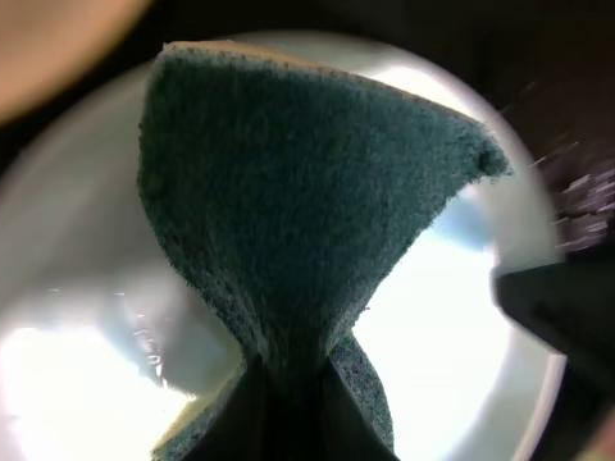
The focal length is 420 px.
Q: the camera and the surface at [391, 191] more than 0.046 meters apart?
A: Yes.
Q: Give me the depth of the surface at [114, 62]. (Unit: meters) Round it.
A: It's roughly 0.11 meters from the lens.
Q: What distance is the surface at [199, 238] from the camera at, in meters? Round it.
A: 0.08 meters from the camera.
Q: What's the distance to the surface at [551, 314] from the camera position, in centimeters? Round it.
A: Close to 14 centimeters.
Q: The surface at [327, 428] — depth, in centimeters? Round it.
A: Depth: 6 centimeters.
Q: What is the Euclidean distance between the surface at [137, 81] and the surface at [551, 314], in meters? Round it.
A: It's about 0.15 meters.
